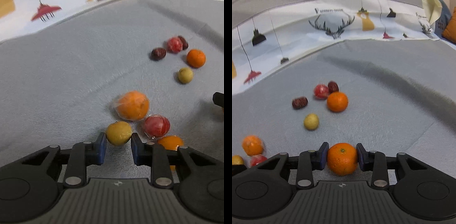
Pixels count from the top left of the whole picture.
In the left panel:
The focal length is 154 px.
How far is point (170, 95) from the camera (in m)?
0.216
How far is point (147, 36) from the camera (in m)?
0.279
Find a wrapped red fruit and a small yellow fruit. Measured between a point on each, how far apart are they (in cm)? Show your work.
Wrapped red fruit: pixel (156, 126), depth ≈ 17.1 cm
Small yellow fruit: pixel (119, 134), depth ≈ 14.0 cm
Difference across the image ≈ 4.3 cm
Depth difference = 17.1 − 14.0 = 3.1 cm
Total distance = √(difference across the image² + depth difference²) = √(4.3² + 3.1²) = 5.3 cm
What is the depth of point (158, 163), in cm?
7.5
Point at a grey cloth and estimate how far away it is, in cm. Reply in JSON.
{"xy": [41, 85], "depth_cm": 20.3}
